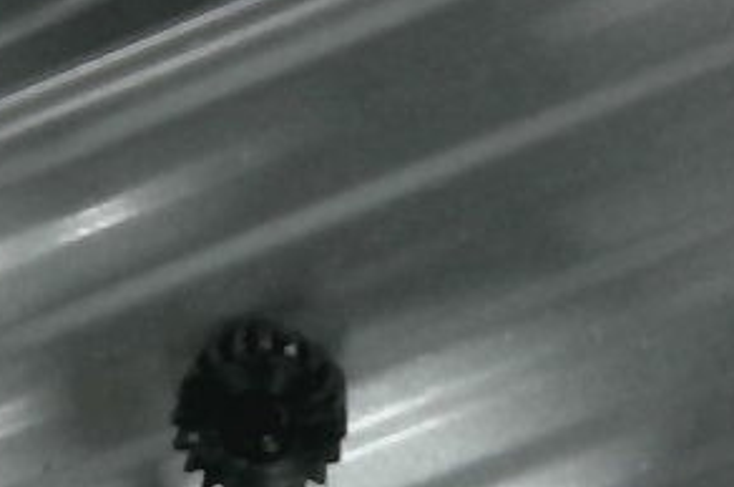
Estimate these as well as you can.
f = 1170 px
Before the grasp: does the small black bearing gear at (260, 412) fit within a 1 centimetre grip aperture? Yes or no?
No

